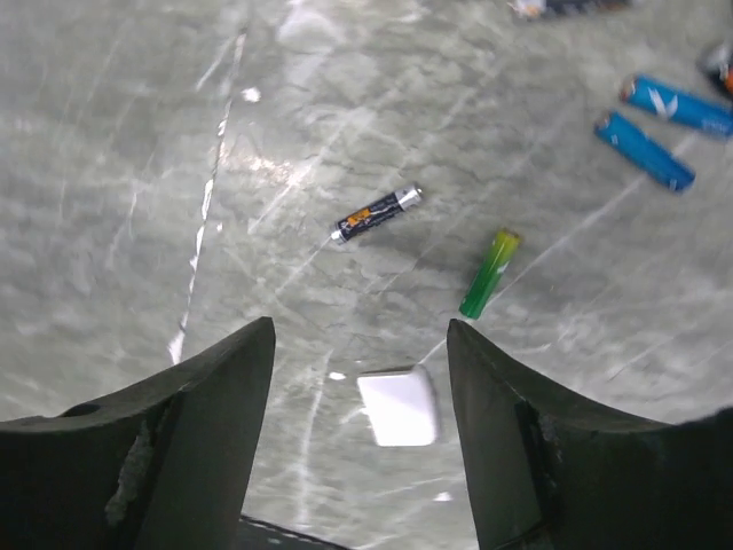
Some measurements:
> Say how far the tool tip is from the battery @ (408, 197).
Close to 0.067 m.
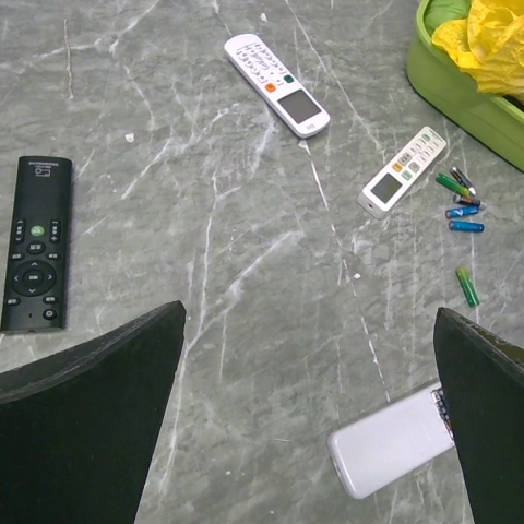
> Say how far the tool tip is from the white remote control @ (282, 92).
Close to 0.381 m.
